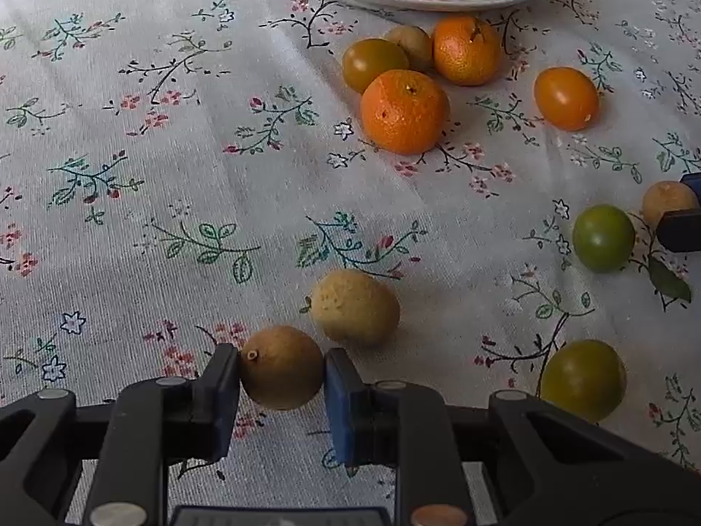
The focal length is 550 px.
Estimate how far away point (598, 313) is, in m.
0.178
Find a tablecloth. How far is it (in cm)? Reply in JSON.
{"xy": [151, 144], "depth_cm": 22.2}
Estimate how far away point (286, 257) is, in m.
0.190
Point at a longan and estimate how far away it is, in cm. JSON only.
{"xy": [280, 367], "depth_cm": 13.5}
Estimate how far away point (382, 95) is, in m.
0.211
